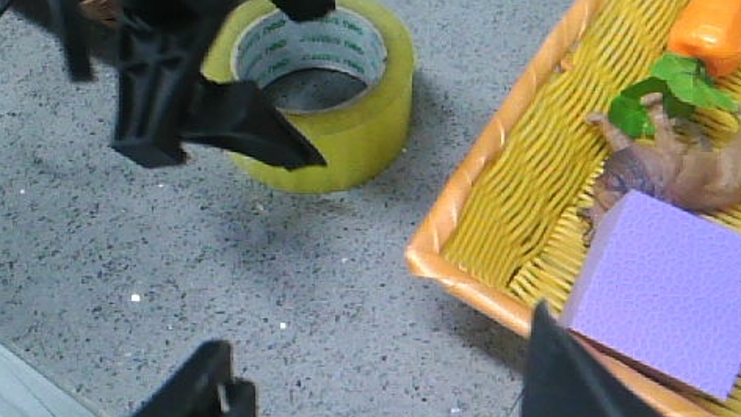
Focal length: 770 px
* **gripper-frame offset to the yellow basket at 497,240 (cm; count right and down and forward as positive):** [5.4, 7.8, 22.1]
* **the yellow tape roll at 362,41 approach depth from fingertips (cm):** 33.1
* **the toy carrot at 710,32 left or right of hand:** right
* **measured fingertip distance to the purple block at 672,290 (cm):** 20.7
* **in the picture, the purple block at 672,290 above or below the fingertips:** above
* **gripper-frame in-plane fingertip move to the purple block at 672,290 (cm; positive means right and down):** [11.0, 7.0]
